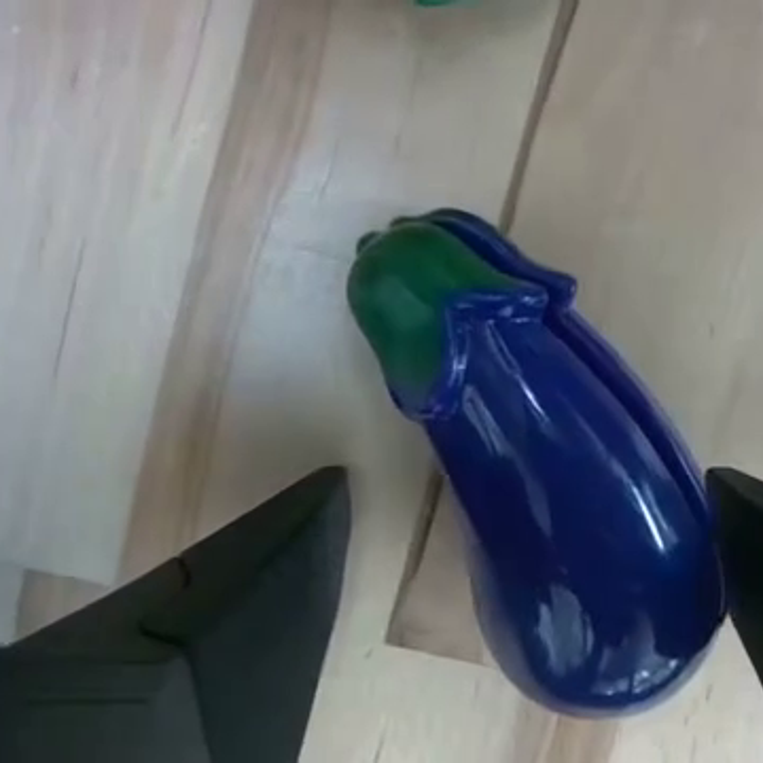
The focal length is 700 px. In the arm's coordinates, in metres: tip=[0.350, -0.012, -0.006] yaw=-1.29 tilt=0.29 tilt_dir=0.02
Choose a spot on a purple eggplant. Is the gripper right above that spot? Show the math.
Purple eggplant: pixel (552, 520)
Going straight down, the gripper lands at: (546, 496)
Gap right in the image ≈ -0.003 m
Gap up in the image ≈ 0.002 m
Image right, in the arm's axes = (cos(yaw), sin(yaw)) = (cos(-1.29), sin(-1.29)) = (0.277, -0.961)
Image up, in the arm's axes = (-sin(yaw), cos(yaw)) = (0.961, 0.277)
Move = gap right × image right + gap up × image up = -0.003 × (0.277, -0.961) + 0.002 × (0.961, 0.277) = (0.001, 0.003) m
New position = tip + move = (0.350, -0.012) + (0.001, 0.003) = (0.351, -0.009) m
Length of the move = √(0.001² + 0.003²) = 0.003 m
Lined up (within 0.02 m)? 0.003 < 0.02, so yes
